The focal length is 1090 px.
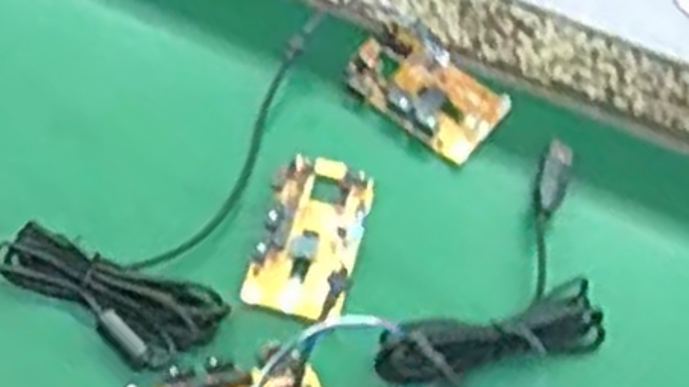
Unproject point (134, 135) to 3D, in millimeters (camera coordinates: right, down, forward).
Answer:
(-102, -28, 532)

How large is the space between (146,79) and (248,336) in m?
0.147

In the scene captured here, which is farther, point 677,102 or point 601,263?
point 677,102

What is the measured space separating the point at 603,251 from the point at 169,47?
0.784 feet

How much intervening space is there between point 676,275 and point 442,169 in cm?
12.2

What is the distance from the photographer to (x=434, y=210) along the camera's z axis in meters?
0.530

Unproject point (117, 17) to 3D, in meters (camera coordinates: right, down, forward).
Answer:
(-0.117, -0.091, 0.563)

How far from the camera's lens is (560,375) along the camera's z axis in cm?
48.7

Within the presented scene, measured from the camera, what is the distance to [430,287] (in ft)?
1.657

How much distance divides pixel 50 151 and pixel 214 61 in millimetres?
94

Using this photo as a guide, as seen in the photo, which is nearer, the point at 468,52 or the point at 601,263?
the point at 601,263

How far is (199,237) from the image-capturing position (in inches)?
20.11

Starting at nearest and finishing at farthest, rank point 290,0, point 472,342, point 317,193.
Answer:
point 472,342
point 317,193
point 290,0

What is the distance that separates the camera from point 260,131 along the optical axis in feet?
1.785

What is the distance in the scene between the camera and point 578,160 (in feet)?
1.752

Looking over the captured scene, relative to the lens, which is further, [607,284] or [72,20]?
[72,20]

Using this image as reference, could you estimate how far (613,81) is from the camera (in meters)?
0.569

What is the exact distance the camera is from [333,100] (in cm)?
55.5

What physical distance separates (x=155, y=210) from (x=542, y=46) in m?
0.221

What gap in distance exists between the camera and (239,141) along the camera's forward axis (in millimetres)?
539

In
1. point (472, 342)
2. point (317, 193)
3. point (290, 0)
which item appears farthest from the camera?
point (290, 0)

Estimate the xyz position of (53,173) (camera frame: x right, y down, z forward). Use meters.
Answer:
(-0.137, -0.009, 0.520)

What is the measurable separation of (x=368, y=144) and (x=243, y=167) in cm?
6.3
